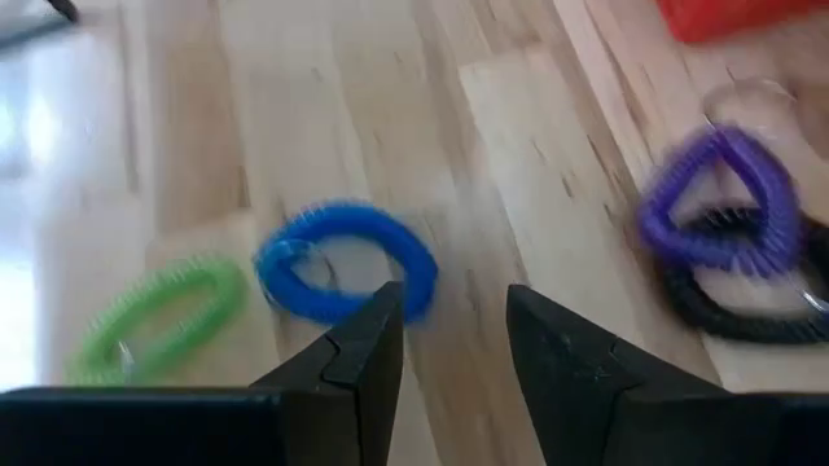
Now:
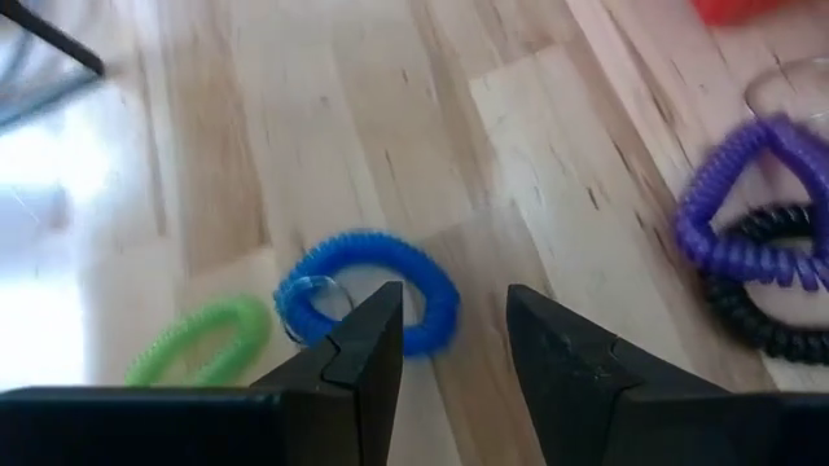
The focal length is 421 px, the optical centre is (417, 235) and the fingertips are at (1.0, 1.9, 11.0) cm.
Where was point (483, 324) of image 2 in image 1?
[458, 297]
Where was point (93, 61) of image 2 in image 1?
[65, 5]
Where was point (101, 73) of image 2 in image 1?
[74, 19]
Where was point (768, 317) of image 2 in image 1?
[711, 301]
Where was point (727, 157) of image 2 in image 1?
[686, 159]
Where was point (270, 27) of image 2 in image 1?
out of view
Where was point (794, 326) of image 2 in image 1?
[731, 309]
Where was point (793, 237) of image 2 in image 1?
[739, 234]
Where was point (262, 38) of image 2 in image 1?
[254, 2]
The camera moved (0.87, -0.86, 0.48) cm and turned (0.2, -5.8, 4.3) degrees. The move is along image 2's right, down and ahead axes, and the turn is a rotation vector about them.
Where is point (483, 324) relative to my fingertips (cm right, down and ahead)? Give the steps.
Match in image 1: (458, 297)
Lens distortion: small
With the camera's turn undone = (458, 297) rotated by (-0.2, 5.8, -4.3) degrees = (506, 295)
Shift in y = 295 - 324 = -29 px
Pixels from centre = 295 - 235 = 60 px
Depth = (focal length × move down - pixels from centre × move ahead) / shift = (421 × (-0.86) - 60 × 0.48) / (-29) = (-362.06 - 28.8) / (-29) = -390.86 / (-29) = 13.5 cm
Right of the camera = (x - centre x) × depth / focal length = (483 - 417) × 13.5 / 421 = 2.1 cm
Down from the camera = (y - centre y) × depth / focal length = (324 - 235) × 13.5 / 421 = 2.9 cm
From the fingertips = (right, down, depth) - fingertips = (2.1, 2.9, 13.5) - (1.0, 1.9, 11.0) = (1.1, 1.0, 2.5) cm
Between the fingers? no
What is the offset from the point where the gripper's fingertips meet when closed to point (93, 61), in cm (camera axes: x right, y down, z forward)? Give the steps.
Match in image 1: (65, 5)
Lens distortion: small
With the camera's turn undone = (65, 5) rotated by (-0.2, 5.8, -4.3) degrees = (118, 48)
Shift in x = 118 - 93 = 25 px
Pixels from centre = 118 - 417 = -299 px
Depth = (focal length × move right - pixels from centre × move ahead) / shift = (421 × 0.87 - (-299) × 0.48) / 25 = (366.27 - (-143.52)) / 25 = 509.79 / 25 = 20.4 cm
Right of the camera ≈ -15.9 cm
Down from the camera ≈ -8.6 cm
From the fingertips = (right, down, depth) - fingertips = (-15.9, -8.6, 20.4) - (1.0, 1.9, 11.0) = (-16.9, -10.5, 9.4) cm
Between the fingers? no
